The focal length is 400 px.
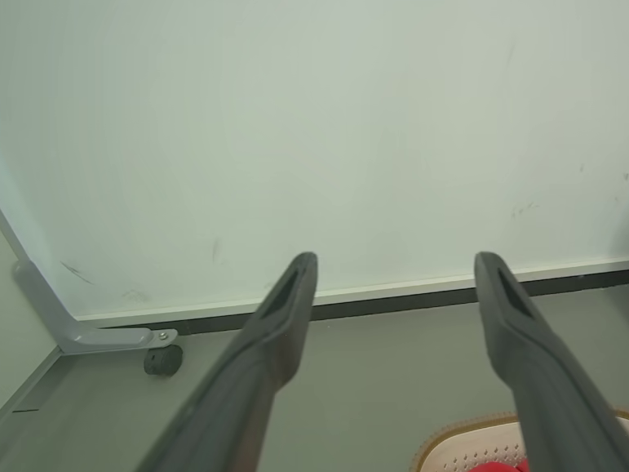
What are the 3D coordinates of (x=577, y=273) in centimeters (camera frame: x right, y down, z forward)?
(53.1, 7.4, 71.0)

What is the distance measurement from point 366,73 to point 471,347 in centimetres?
50.9

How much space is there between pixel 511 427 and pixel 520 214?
0.40m

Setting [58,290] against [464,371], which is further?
[58,290]

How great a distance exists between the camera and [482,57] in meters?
0.56

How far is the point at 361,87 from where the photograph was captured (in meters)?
0.60

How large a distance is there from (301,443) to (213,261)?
1.172 feet

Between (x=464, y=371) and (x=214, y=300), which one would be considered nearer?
(x=464, y=371)

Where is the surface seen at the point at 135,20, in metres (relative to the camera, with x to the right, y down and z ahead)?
(-0.241, -0.294, 0.594)

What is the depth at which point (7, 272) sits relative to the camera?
70.5 cm

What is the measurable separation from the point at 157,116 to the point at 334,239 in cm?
33.9

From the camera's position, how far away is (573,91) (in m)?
0.57

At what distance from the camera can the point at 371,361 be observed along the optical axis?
71.2 cm

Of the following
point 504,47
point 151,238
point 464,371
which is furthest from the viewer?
point 151,238

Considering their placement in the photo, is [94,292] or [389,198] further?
[94,292]

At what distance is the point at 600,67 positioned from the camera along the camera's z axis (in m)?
0.55

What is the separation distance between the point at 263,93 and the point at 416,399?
543mm

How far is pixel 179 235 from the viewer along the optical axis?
752mm

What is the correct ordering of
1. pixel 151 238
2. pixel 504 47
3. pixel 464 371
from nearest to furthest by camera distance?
pixel 504 47 < pixel 464 371 < pixel 151 238

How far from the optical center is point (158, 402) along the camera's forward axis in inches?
28.36

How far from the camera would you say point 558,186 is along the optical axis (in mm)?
644

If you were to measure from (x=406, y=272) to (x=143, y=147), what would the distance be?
49.7 centimetres

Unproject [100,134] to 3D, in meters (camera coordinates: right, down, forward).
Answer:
(-0.322, -0.156, 0.676)
